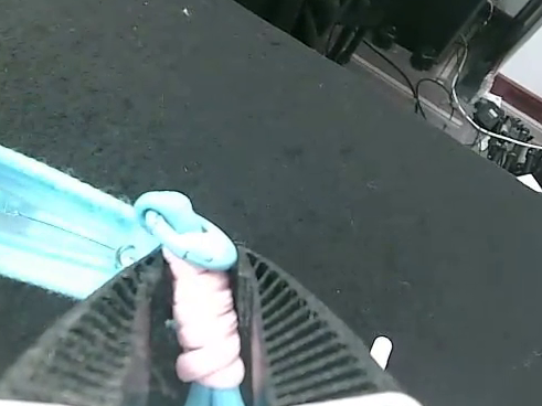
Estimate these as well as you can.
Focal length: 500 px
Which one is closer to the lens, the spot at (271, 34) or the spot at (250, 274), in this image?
I'd say the spot at (250, 274).
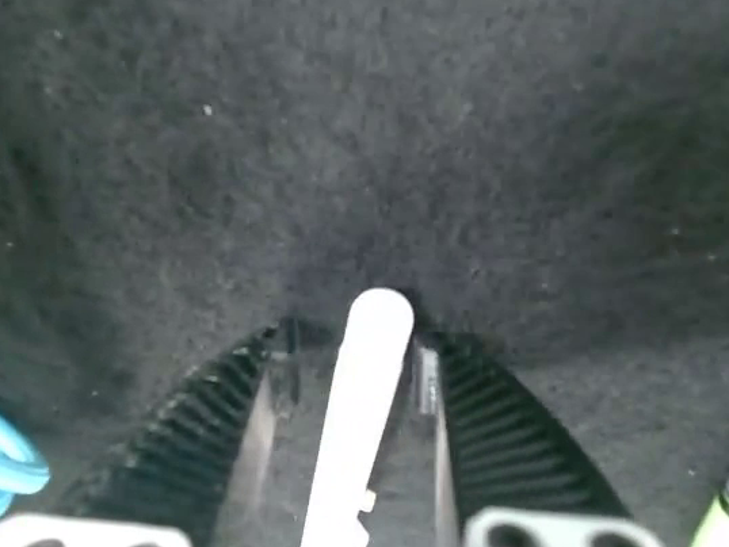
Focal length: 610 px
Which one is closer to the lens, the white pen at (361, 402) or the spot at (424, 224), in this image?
I'd say the spot at (424, 224).
